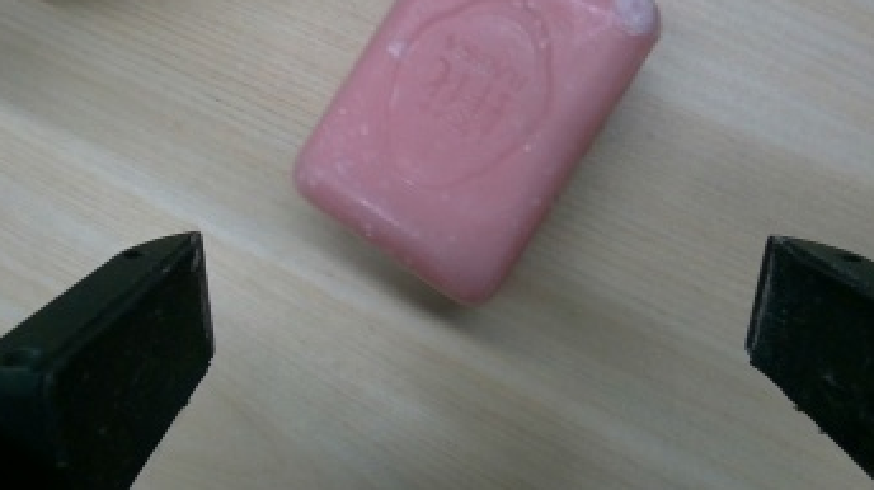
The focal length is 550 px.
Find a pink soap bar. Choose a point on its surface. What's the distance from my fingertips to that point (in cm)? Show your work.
Where the fingertips would meet: pixel (472, 247), depth: about 11.2 cm
Pink soap bar: pixel (514, 41), depth: about 11.3 cm
Forward = object depth - fingertip depth = 11.3 - 11.2 = 0.1 cm
Right of the fingertips: about 0.9 cm
Down from the fingertips: about -4.2 cm
Distance = sqrt(forward^2 + right^2 + down^2) = sqrt(0.1^2 + 0.9^2 + (-4.2)^2) = 4.3 cm
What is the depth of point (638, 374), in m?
0.136
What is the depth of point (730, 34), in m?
0.136
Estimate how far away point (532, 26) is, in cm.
11.3
